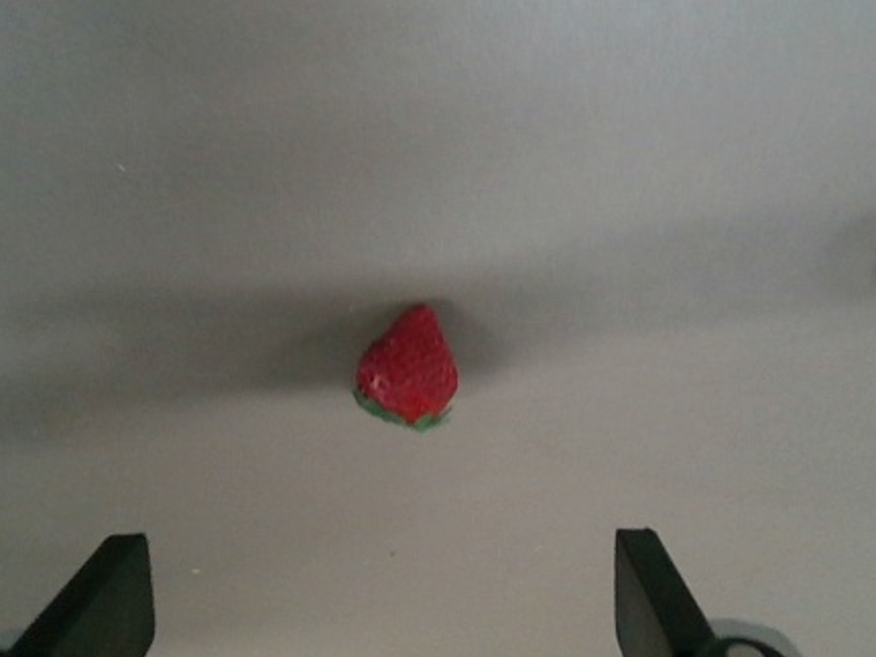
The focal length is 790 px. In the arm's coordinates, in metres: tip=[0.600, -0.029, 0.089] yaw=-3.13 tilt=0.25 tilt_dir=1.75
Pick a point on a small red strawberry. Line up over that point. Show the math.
Small red strawberry: at (405, 385)
Going straight down, the gripper lands at: (385, 365)
Gap right in the image ≈ 0.006 m
Gap up in the image ≈ -0.005 m
Image right, in the arm's axes = (cos(yaw), sin(yaw)) = (cos(-3.13), sin(-3.13)) = (-1.000, -0.012)
Image up, in the arm's axes = (-sin(yaw), cos(yaw)) = (0.012, -1.000)
Move = gap right * image right + gap up * image up = 0.006 * (-1.000, -0.012) + (-0.005) * (0.012, -1.000) = (-0.006, 0.005) m
Goal = tip + move = (0.600, -0.029) + (-0.006, 0.005) = (0.594, -0.024) m
Distance to move = sqrt((-0.006)^2 + 0.005^2) = 0.008 m
Lined up before the move (within 0.02 m)? 0.008 < 0.02, so yes
